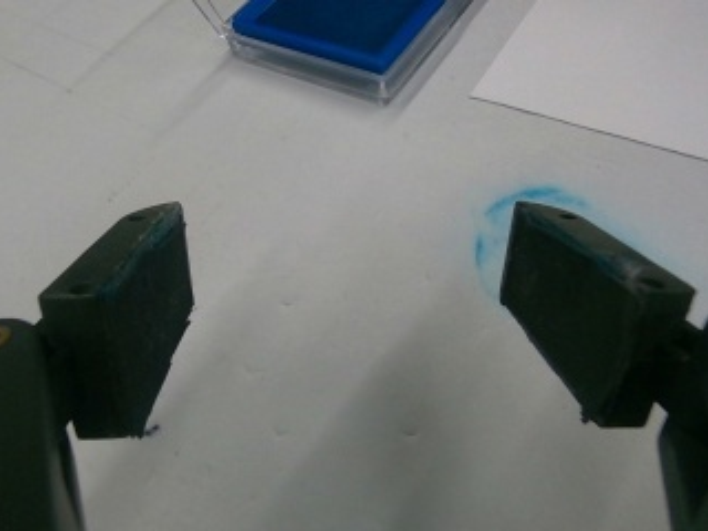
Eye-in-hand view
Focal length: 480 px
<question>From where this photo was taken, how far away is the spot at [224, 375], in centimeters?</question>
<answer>Estimated at 14.7 centimeters.</answer>
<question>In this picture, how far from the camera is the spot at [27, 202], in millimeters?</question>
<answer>I'd say 201 millimeters.</answer>
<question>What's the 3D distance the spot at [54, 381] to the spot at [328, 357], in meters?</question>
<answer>About 0.087 meters, straight-line.</answer>
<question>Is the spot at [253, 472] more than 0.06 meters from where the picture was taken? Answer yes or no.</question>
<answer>yes</answer>
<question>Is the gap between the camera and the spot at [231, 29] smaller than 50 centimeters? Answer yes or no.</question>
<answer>yes</answer>
